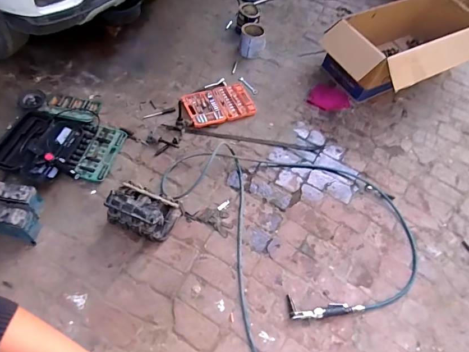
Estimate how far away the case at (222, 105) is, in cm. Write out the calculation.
Edges: (178, 118), (252, 100)
Physical span ≈ 43.6 cm
Apparent span = √((252 − 178)² + (118 − 100)²) = 76 px
Focal length ≈ 340 px
Depth = focal length × physical span / apparent span = 340 × 43.6 / 76 = 195.1 cm
